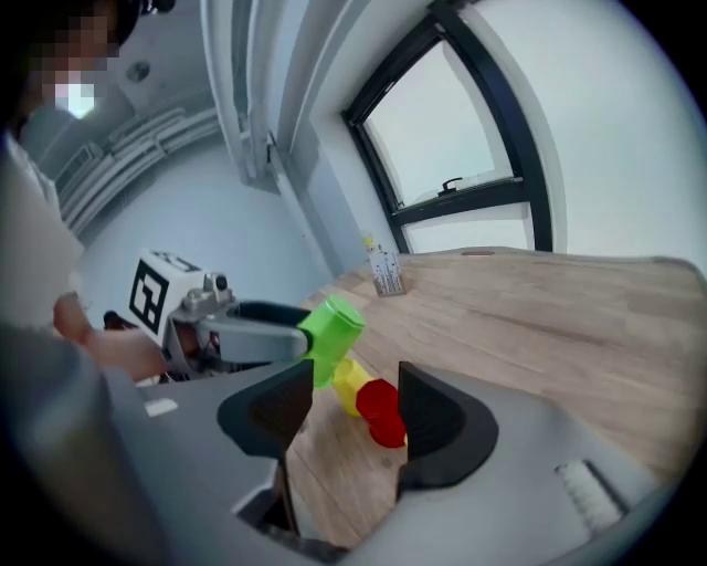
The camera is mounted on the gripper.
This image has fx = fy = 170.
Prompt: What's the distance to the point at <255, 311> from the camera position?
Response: Around 18.4 cm.

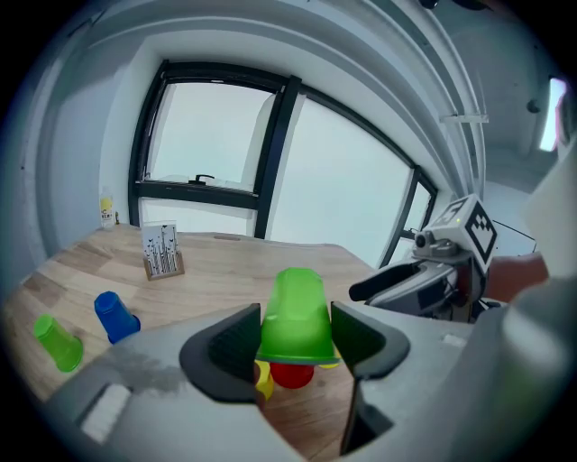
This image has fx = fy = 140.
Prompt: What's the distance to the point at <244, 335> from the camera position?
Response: Around 6.5 cm.

